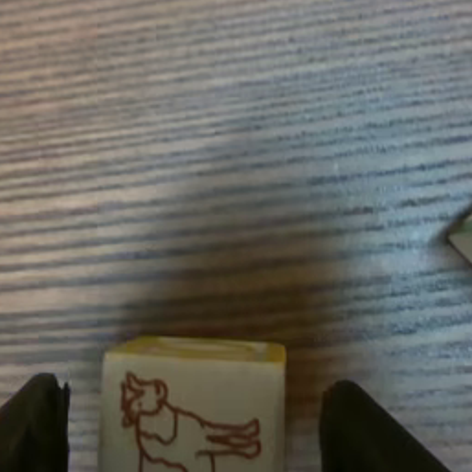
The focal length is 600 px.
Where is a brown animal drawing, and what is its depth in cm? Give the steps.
Location: (184, 441)
Edge pixels: (138, 448), (259, 448)
Size in the image = 259 - 138 = 121 px
Actual size ≈ 1.7 cm
Distance = focal length * actual size / size in the image = 600 * 1.7 / 121 = 8.4 cm
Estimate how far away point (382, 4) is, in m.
0.133
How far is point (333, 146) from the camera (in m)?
0.130
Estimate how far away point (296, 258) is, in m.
0.127
